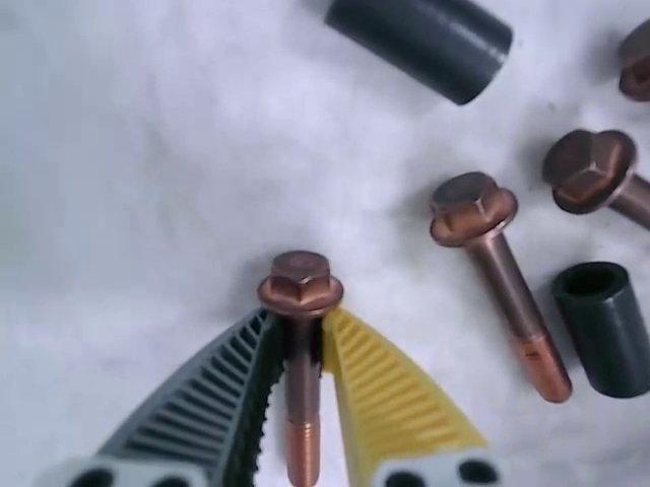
How far is the copper bolt at pixel (300, 289) from where the picture was taken in cm?
10.3cm
Distance of the surface at (369, 464) from the lens in cm?
8.2cm
If you stretched a string from the surface at (369, 464) straight to the copper bolt at pixel (300, 289), how long would it be in cm?
3.8cm
How far back from the lens is the surface at (478, 95) in cm?
9.8cm
